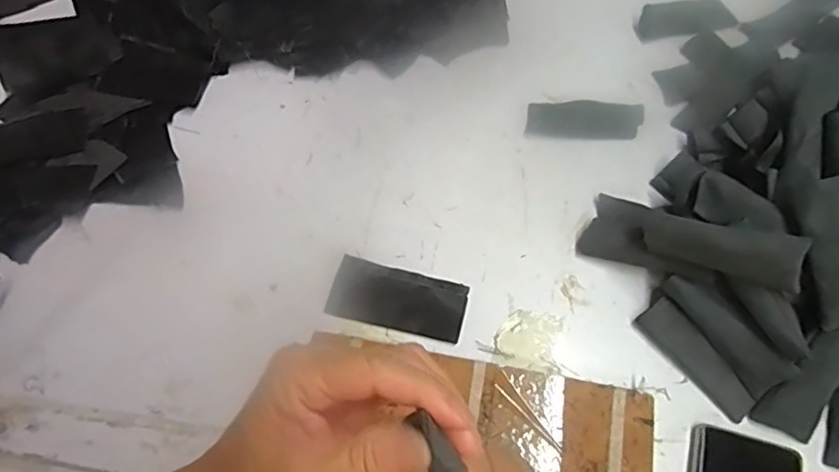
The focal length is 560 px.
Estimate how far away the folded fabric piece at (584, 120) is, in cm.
54.5
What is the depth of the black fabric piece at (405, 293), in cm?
47.9
